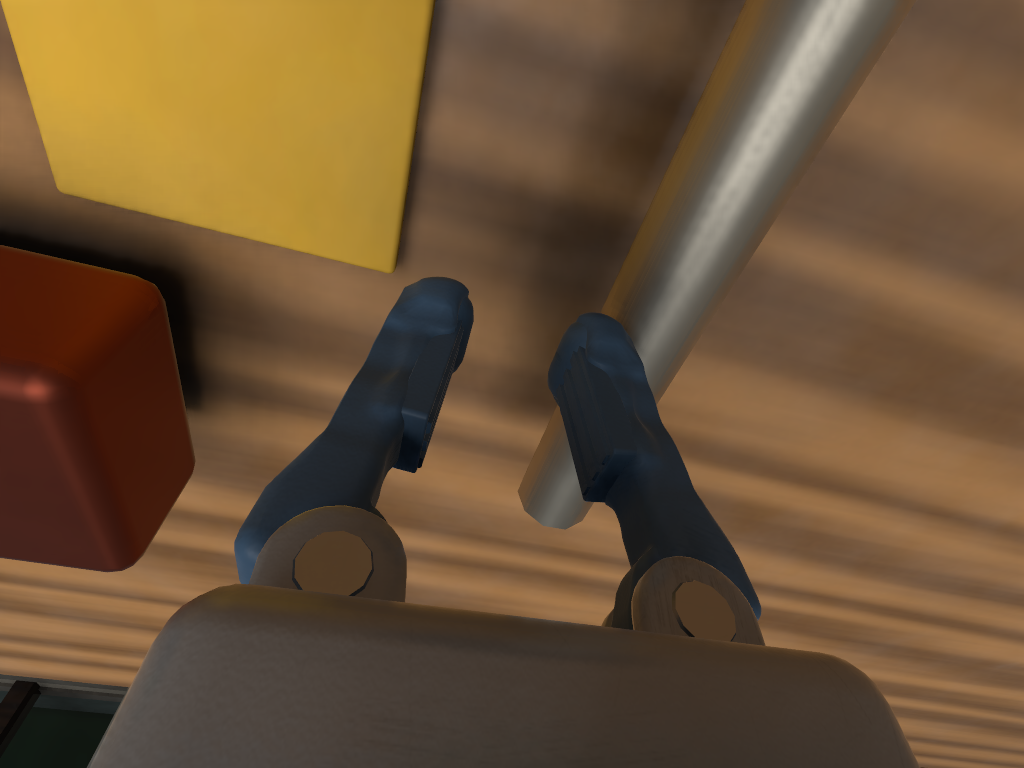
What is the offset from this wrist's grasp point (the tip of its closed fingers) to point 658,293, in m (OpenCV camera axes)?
(0.033, -0.009, -0.006)

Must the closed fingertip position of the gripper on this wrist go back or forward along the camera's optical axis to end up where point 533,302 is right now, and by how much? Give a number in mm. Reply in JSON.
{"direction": "forward", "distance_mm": 60}

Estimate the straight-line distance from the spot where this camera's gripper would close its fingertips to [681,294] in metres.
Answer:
0.039

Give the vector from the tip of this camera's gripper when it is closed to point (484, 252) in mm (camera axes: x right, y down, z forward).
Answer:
(-9, -32, 48)

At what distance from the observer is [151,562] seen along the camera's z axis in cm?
30.3

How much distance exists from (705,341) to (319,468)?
6.25 inches

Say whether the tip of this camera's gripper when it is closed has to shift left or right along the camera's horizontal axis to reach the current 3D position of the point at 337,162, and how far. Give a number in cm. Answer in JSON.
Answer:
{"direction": "left", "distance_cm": 4.9}

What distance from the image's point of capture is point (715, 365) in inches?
7.91

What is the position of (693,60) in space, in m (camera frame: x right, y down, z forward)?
(0.047, -0.085, 0.134)

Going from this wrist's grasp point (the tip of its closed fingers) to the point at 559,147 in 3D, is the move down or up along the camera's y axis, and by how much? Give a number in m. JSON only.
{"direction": "up", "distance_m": 0.057}

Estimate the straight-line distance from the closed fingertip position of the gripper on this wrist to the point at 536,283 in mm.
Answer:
61

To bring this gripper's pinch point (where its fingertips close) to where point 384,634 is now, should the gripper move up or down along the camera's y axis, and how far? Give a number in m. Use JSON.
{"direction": "down", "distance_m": 0.033}

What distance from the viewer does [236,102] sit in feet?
0.444

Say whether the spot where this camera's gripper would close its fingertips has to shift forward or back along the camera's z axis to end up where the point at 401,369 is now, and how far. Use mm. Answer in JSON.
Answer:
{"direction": "back", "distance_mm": 30}

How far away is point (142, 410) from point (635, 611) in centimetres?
14.8

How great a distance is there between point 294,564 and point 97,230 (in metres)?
0.168

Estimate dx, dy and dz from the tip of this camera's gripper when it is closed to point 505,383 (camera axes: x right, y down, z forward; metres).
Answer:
(-0.003, 0.011, 0.086)

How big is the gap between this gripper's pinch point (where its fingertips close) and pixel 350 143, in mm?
74

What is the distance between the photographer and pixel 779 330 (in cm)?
19.0

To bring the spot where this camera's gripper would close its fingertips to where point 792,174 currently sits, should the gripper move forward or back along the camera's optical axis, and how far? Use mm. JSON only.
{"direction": "back", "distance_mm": 24}
